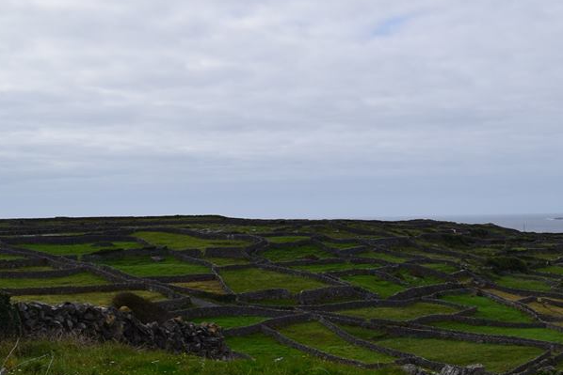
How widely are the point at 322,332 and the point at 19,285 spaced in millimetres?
24843

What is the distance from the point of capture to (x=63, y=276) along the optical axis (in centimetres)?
6149

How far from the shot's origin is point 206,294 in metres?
56.3

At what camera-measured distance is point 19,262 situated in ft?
216

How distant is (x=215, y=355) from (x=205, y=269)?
45.6 meters

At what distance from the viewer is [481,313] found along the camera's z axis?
58310 mm

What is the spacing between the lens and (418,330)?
50.2 meters

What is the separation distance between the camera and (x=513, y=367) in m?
38.3

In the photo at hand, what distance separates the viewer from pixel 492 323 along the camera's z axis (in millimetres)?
53395

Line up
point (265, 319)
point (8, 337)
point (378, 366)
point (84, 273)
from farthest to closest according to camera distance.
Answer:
point (84, 273), point (265, 319), point (378, 366), point (8, 337)

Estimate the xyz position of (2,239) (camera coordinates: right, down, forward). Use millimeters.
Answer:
(-33215, 6147, 83195)

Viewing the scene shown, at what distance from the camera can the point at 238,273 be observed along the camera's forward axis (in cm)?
6886

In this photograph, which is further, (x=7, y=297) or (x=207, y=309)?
(x=207, y=309)

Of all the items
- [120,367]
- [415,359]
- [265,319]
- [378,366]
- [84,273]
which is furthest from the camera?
[84,273]

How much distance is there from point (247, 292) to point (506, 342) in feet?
74.5

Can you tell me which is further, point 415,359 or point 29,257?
point 29,257

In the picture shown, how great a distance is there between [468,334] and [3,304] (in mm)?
37251

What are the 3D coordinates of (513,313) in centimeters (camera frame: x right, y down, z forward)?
(2106, 1149, 5922)

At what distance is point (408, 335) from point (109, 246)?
43133mm

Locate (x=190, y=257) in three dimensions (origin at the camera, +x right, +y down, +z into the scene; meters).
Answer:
(-9.89, 7.66, 74.78)

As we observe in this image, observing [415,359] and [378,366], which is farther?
[415,359]

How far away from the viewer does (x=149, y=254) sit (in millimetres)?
77289

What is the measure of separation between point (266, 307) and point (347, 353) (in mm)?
14760
